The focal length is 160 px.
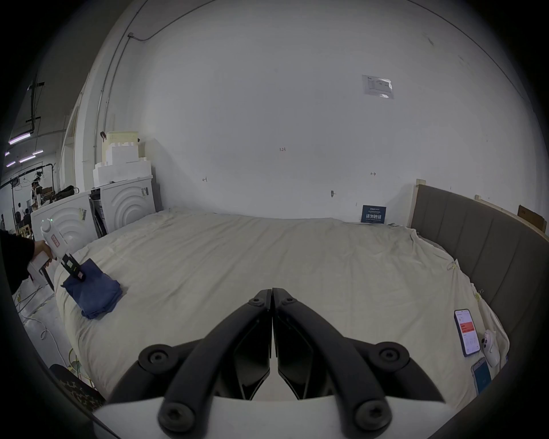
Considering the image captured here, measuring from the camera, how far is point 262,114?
3.152 ft

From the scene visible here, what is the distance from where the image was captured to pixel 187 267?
1.686ft

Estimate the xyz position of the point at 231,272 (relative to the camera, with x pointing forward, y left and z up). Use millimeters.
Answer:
(513, 143, -174)

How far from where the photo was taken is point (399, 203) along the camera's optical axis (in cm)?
91.2

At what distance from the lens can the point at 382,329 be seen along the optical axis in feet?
0.89

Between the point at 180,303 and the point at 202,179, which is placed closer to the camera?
the point at 180,303

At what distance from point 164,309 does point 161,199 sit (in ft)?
4.82

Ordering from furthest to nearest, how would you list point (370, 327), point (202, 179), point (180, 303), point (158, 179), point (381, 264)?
point (158, 179), point (202, 179), point (381, 264), point (180, 303), point (370, 327)

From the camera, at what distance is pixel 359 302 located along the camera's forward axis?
0.37 m

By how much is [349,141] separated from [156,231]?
1320mm

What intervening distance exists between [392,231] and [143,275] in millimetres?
1215

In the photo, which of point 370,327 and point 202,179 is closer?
point 370,327

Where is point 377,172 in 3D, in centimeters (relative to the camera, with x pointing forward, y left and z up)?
(89.9, -67.6, 31.0)

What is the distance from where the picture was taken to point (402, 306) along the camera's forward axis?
0.31 metres

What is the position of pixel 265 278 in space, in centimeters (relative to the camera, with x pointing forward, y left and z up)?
(49.0, 2.9, -18.3)

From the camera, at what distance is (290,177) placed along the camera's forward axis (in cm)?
105.6

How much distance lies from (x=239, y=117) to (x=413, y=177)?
129.6 centimetres

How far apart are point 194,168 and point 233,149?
0.40 meters

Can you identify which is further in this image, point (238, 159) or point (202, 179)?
point (202, 179)

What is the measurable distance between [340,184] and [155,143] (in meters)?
1.75

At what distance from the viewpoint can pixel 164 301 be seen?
356 millimetres

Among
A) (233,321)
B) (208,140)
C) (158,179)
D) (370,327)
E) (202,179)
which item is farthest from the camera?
(158,179)

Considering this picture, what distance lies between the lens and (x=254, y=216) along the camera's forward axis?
3.948 feet
